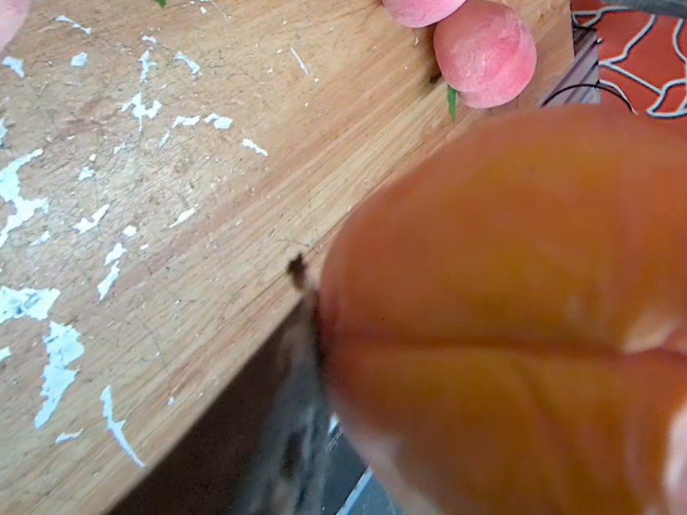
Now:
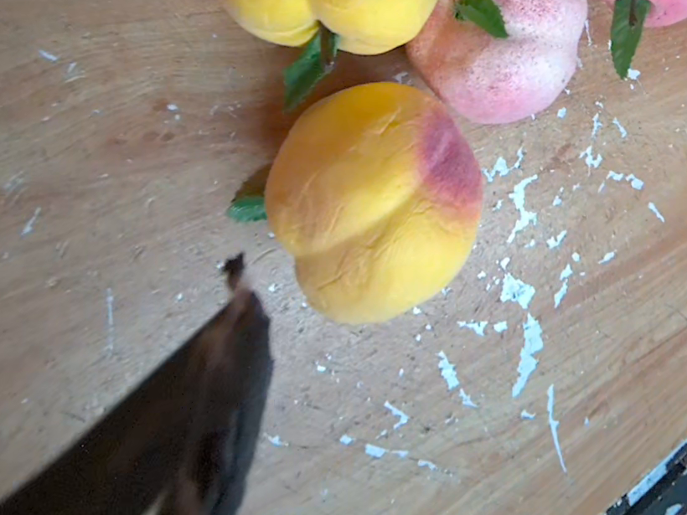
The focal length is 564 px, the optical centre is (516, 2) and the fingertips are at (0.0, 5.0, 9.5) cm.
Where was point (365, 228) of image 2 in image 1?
out of view
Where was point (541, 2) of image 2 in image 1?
out of view
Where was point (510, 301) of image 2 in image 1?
[13, 319]
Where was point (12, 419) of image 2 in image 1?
out of view
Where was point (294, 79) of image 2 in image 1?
out of view
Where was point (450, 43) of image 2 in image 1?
out of view
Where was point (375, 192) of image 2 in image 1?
out of view
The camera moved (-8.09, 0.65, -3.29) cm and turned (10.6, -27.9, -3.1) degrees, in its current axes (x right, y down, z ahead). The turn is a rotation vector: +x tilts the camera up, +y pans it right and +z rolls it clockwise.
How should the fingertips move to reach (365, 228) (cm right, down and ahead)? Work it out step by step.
In image 1: out of view, so can't triangulate
Depth ≈ 18.5 cm
Right of the camera ≈ -5.0 cm
Down from the camera ≈ 7.0 cm
From the fingertips = (right, down, depth) − fingertips = (-5.0, 7.0, 18.5) − (0.0, 5.0, 9.5) = (-5.0, 2.0, 9.0) cm
Is that point where the fingertips would close? no
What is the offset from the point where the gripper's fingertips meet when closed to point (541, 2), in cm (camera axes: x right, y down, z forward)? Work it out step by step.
In image 1: out of view, so can't triangulate
Depth ≈ 22.0 cm
Right of the camera = (x − centre x) × depth ÷ focal length = (541 − 516) × 22.0 ÷ 564 = 1.0 cm
Down from the camera = (y − centre y) × depth ÷ focal length = (2 − 2) × 22.0 ÷ 564 = 0.0 cm
From the fingertips = (right, down, depth) − fingertips = (1.0, 0.0, 22.0) − (0.0, 5.0, 9.5) = (1.0, -5.0, 12.5) cm
Is that point where the fingertips would close? no
